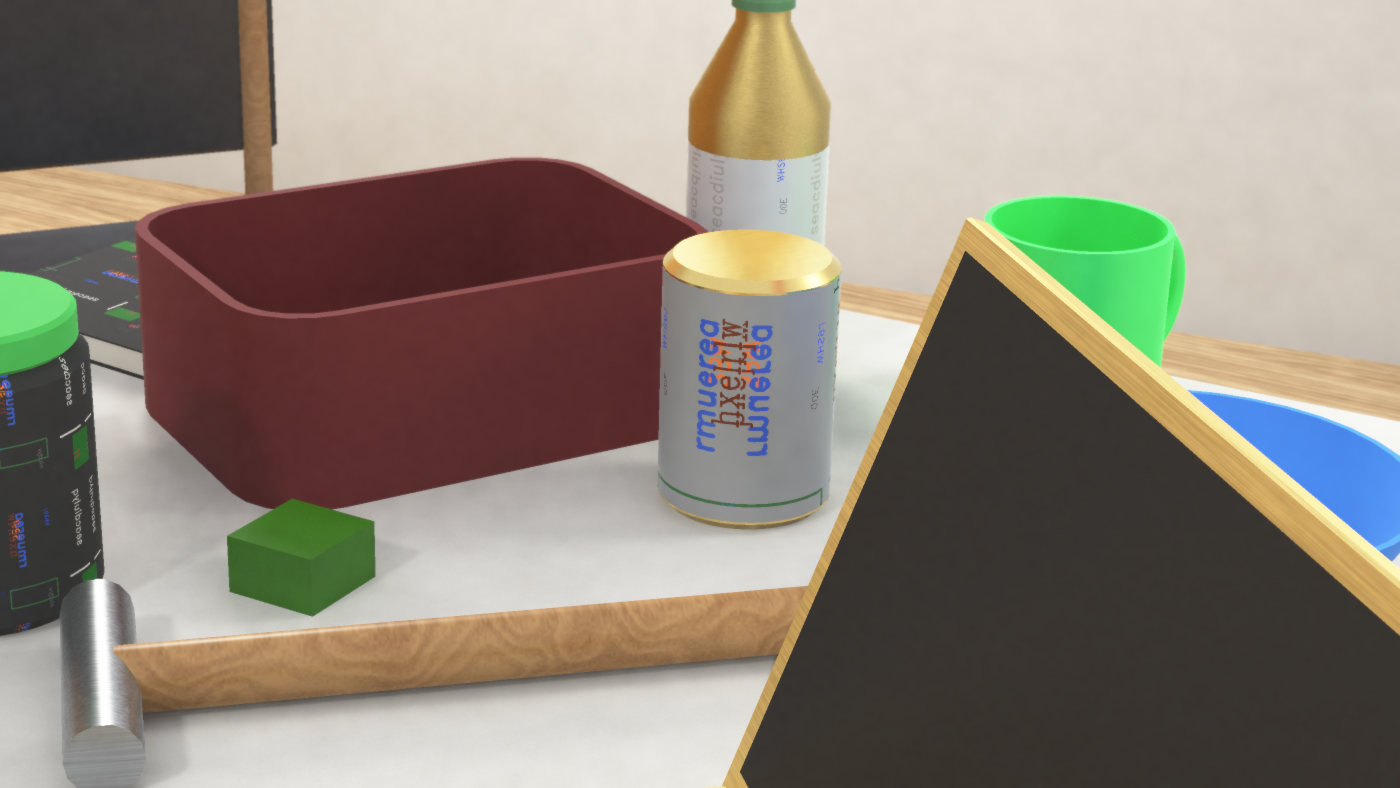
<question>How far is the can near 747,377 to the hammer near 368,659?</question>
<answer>around 21.1 cm</answer>
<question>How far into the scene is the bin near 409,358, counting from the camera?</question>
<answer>around 102.9 cm</answer>
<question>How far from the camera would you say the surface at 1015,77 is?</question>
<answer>around 352.4 cm</answer>
